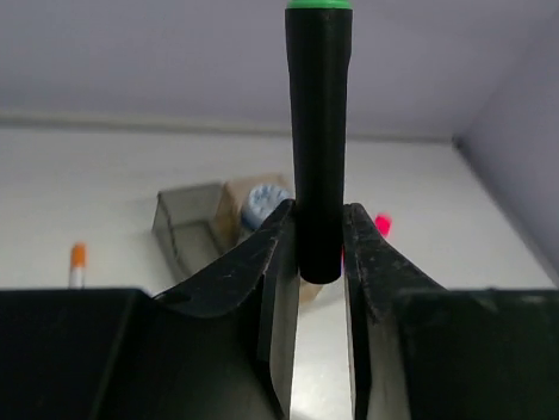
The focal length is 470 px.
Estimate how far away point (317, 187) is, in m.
0.122
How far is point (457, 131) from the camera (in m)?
1.050
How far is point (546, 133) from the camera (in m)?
0.900
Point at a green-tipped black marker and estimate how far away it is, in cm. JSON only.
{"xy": [320, 14], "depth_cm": 10.5}
